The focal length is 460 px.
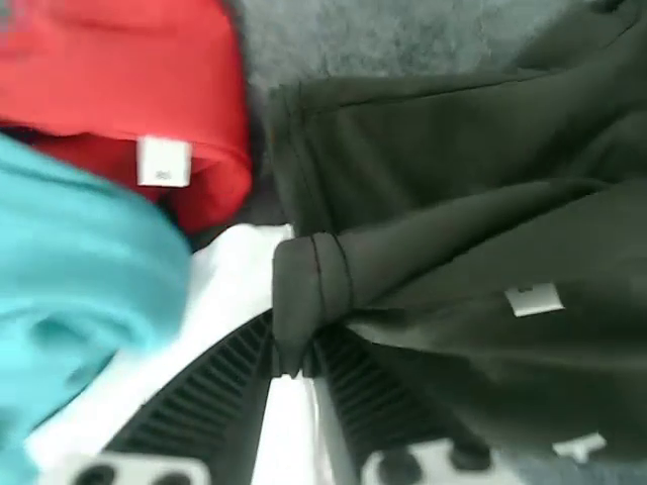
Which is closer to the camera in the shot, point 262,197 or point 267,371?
point 267,371

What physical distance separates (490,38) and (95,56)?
0.14m

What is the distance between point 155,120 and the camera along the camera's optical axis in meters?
0.15

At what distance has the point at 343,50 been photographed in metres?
0.17

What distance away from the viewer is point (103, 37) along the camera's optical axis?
0.476 ft

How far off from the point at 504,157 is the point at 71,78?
0.461 ft

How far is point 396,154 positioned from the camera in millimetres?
156

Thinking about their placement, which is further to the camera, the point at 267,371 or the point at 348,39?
the point at 348,39

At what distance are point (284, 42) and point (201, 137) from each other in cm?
5.1

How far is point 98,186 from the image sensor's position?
0.444 feet

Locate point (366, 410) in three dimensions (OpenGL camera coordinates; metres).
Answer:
(0.010, -0.034, -0.092)

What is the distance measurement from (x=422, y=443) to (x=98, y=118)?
12.8cm

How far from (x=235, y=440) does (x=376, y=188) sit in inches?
3.78

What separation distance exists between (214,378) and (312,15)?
0.429 feet

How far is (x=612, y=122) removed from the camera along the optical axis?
15.1 centimetres

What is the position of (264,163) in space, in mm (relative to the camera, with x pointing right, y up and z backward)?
(-20, 30, -179)

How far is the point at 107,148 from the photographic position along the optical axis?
155 millimetres

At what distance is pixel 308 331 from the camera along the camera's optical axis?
0.415 ft

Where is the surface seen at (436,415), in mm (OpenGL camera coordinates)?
(23, -34, -88)

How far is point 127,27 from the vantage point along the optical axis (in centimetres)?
14.7
